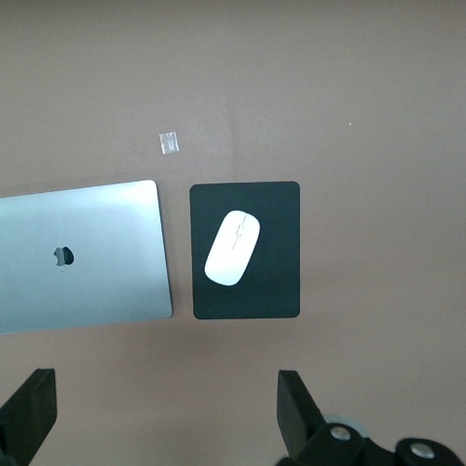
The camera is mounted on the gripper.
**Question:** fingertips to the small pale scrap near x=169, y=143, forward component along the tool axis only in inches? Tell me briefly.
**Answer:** 16.0 in from the fingertips.

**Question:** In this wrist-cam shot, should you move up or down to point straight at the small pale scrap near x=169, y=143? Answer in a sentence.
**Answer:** The answer is up.

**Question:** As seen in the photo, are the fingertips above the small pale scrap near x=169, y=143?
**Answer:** No.

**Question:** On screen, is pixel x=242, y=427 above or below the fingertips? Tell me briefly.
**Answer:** In the image, pixel x=242, y=427 is below the fingertips.

